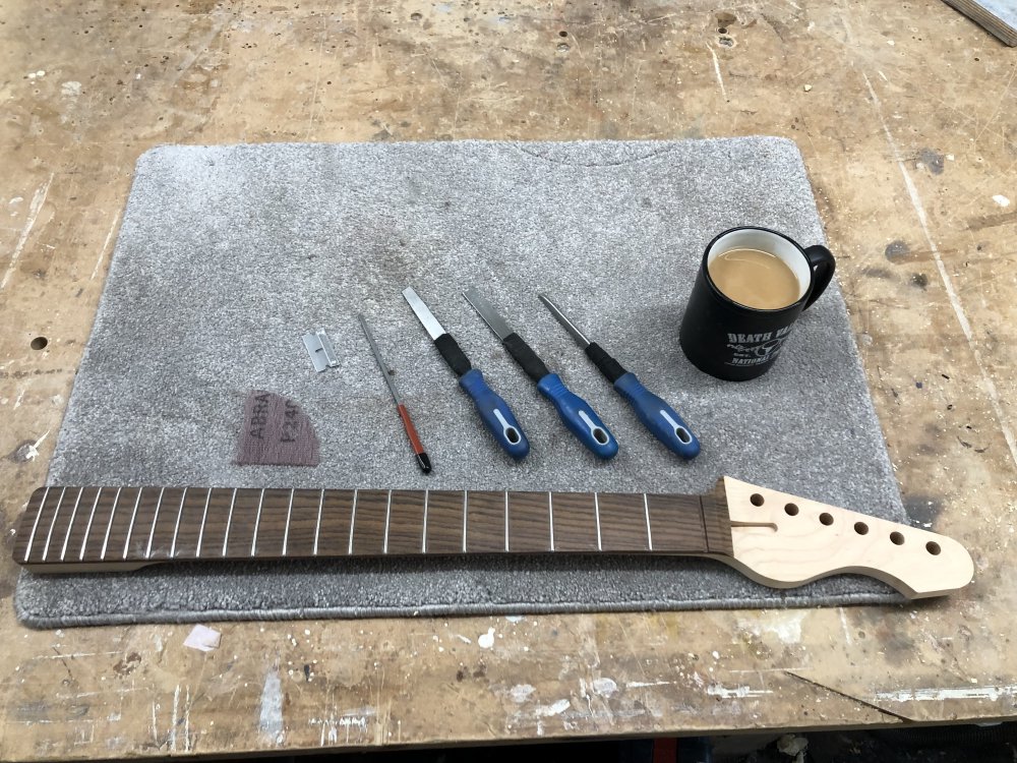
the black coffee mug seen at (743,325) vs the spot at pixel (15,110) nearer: the black coffee mug seen at (743,325)
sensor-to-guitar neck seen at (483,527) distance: 57.4 centimetres
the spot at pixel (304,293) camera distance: 70.5 centimetres
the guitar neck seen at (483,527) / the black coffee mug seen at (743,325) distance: 23.2 centimetres
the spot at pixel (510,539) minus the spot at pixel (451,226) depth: -18.0 centimetres
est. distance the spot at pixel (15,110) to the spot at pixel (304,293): 39.0 centimetres
